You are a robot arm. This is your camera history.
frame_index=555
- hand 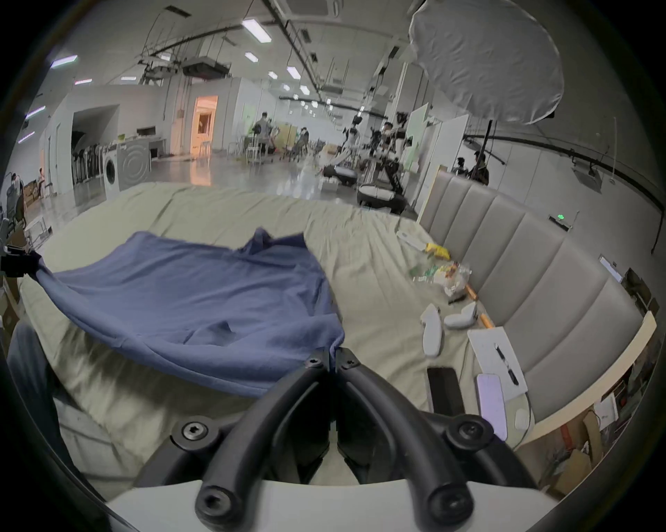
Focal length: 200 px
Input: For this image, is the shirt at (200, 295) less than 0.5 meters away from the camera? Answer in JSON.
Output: {"answer": true}
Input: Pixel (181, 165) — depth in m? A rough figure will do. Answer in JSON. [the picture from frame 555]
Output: {"answer_m": 3.8}
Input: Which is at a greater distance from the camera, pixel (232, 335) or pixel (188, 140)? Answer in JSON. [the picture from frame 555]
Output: {"answer": "pixel (188, 140)"}
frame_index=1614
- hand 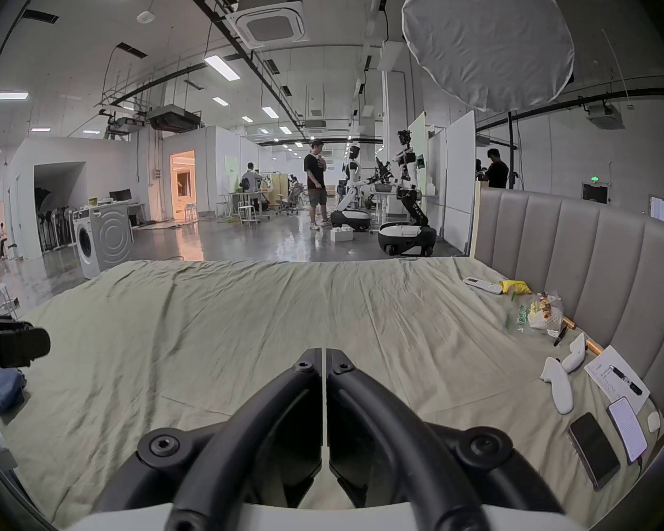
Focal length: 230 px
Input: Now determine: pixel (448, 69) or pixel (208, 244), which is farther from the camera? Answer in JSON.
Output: {"answer": "pixel (208, 244)"}
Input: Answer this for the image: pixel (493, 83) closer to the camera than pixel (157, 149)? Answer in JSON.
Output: {"answer": true}
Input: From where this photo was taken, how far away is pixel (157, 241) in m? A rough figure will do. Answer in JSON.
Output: {"answer_m": 3.8}
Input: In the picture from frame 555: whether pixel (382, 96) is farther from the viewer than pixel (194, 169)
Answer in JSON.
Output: {"answer": true}
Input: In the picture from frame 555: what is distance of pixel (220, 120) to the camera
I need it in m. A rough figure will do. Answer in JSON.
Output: {"answer_m": 4.8}
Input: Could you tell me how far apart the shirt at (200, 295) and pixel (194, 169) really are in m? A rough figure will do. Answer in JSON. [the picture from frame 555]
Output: {"answer_m": 4.9}
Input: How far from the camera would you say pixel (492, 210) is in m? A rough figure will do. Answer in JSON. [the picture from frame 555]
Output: {"answer_m": 0.5}
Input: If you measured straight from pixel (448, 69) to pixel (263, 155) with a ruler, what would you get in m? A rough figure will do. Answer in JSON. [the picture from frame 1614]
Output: {"answer_m": 7.1}
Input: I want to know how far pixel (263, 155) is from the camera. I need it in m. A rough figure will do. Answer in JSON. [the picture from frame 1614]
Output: {"answer_m": 6.7}
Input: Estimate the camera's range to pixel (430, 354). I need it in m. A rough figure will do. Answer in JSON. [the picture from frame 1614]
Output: {"answer_m": 0.4}
